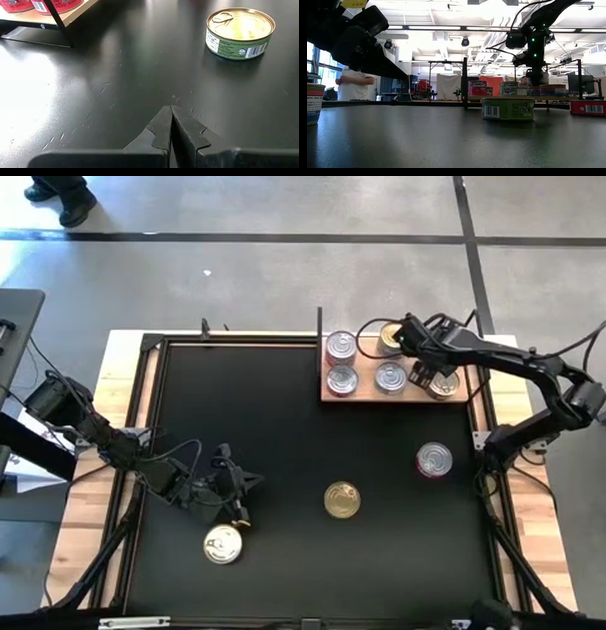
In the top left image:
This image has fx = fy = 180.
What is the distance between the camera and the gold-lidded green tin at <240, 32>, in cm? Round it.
22 cm
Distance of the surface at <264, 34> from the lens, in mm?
212 mm
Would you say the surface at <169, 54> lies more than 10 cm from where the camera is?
yep
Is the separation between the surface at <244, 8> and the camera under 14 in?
yep
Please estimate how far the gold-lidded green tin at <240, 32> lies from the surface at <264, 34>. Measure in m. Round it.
0.03 m
